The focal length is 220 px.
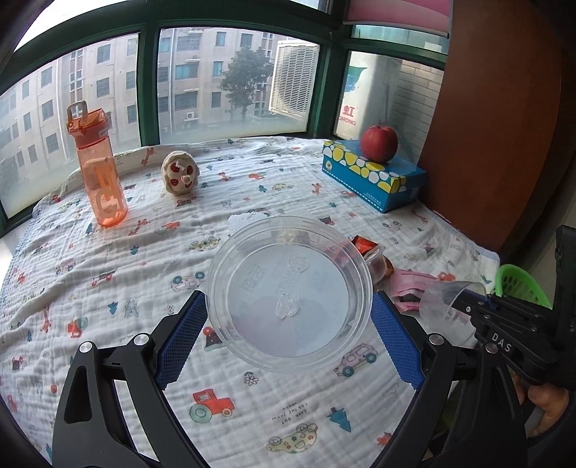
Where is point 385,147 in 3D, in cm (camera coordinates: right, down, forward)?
(19.9, -17.8, 41.0)

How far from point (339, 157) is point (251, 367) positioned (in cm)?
45.8

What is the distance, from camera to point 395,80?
835 mm

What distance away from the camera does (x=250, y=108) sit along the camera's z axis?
63.8 centimetres

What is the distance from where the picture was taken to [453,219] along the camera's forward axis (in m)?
0.436

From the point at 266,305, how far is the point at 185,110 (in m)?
0.619

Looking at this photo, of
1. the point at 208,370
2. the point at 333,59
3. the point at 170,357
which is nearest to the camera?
the point at 170,357

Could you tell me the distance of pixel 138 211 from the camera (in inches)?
14.12

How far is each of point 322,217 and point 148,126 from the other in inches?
19.64

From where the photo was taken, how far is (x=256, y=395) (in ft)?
0.552

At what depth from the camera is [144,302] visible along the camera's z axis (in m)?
0.223

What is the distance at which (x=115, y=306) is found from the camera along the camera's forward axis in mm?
208

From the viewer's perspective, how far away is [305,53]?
0.598 metres

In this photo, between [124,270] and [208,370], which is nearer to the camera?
[208,370]

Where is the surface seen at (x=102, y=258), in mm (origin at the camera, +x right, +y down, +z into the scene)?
(-296, 41, 257)

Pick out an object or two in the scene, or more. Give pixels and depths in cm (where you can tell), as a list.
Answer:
- printed cloth (151,259): 27.8 cm
- clear round bowl (290,293)

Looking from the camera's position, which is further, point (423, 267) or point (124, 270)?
point (423, 267)

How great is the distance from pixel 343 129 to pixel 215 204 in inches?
34.00
